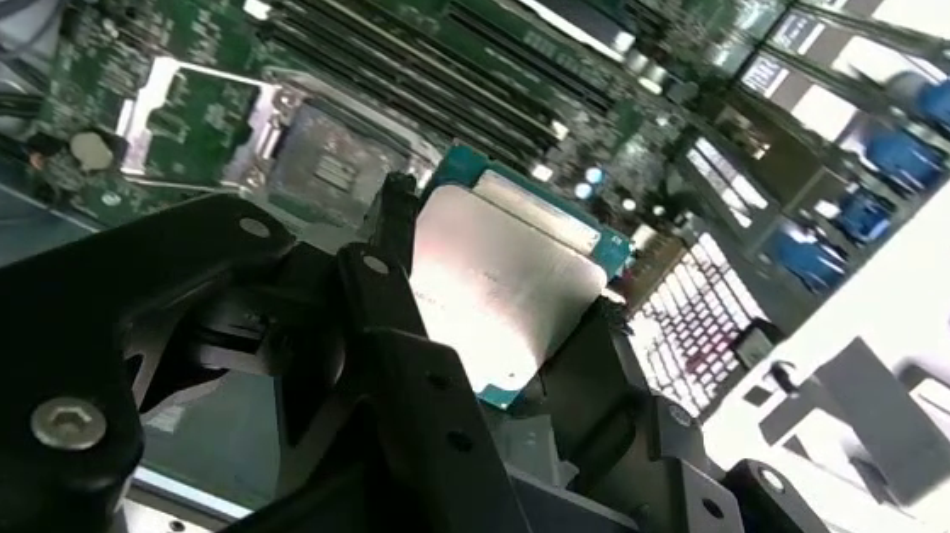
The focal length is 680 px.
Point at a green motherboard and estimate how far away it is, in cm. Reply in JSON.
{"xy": [281, 60], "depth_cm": 31.7}
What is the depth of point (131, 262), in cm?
8.6
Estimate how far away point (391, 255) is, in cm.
11.5
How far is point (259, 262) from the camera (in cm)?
10.0
